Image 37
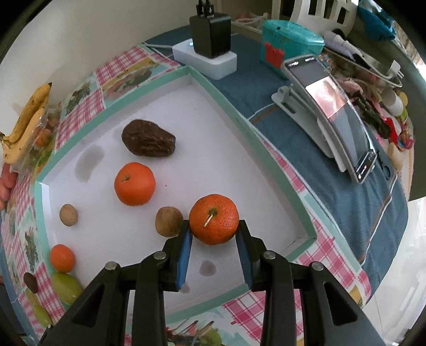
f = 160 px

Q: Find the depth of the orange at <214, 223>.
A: Approximately 4.0 in
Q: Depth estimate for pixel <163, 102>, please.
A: Approximately 7.1 in
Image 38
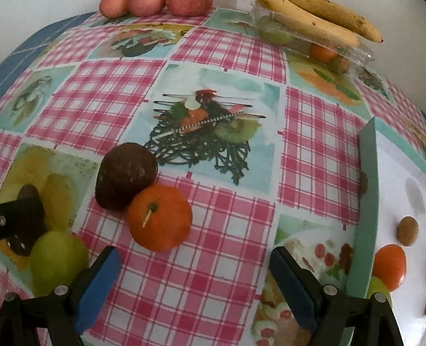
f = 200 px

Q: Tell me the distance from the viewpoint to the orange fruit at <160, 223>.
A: Approximately 3.6 in
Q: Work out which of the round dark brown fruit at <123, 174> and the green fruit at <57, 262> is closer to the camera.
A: The green fruit
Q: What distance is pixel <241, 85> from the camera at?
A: Approximately 6.9 in
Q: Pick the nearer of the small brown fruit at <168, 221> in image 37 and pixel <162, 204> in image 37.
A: The small brown fruit at <168, 221> in image 37
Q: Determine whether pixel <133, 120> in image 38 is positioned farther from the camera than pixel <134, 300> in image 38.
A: Yes
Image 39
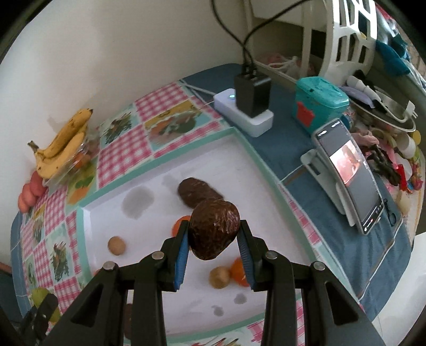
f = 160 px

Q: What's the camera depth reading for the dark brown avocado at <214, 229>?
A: Approximately 3.9 in
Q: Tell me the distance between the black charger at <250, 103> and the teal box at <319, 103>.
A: Approximately 4.1 in
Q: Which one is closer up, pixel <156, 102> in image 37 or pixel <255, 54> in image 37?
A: Pixel <156, 102> in image 37
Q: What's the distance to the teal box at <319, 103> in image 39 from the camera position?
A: Approximately 7.0 in
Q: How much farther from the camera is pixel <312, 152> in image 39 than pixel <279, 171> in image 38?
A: 2.5 in
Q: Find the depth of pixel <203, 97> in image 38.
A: Approximately 6.5 in
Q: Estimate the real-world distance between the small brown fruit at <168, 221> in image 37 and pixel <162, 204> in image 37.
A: Approximately 1.2 in
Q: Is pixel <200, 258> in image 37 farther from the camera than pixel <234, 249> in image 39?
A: No
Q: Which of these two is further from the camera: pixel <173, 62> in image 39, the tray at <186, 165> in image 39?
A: Pixel <173, 62> in image 39
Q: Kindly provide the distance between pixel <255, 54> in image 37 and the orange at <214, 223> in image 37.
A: Approximately 11.4 in
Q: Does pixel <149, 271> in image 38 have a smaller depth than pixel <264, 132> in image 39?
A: Yes
